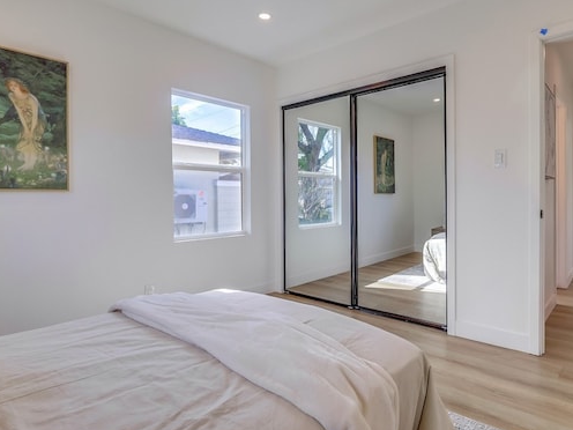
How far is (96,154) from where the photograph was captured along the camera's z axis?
119 inches

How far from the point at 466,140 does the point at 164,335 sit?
250 centimetres

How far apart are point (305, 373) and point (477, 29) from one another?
2844mm

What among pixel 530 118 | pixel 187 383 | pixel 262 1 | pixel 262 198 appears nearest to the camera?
pixel 187 383

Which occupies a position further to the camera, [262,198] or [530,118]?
[262,198]

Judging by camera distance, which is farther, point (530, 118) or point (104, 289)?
point (104, 289)

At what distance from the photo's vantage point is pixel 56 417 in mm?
974

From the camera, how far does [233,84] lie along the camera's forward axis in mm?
3917

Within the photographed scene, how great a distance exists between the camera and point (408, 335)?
2865 millimetres

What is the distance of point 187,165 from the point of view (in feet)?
11.9

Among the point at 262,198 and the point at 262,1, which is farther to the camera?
the point at 262,198

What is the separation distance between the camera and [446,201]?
2.89 metres

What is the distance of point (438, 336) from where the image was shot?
2822 mm

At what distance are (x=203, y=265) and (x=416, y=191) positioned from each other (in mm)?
2224

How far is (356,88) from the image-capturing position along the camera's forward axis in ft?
11.5

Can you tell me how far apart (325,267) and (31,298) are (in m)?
2.74

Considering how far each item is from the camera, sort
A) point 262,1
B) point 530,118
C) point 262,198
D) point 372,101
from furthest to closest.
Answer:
point 262,198 > point 372,101 > point 262,1 > point 530,118

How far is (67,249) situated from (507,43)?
3600 mm

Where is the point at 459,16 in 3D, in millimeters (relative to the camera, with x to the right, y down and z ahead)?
(1367, -1566, 2727)

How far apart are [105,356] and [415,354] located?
1.08 m

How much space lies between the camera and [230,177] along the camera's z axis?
401cm

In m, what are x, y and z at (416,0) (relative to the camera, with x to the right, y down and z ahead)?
(1.03, -1.69, 2.75)

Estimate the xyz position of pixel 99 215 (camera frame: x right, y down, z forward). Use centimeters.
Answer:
(-148, 0, 306)
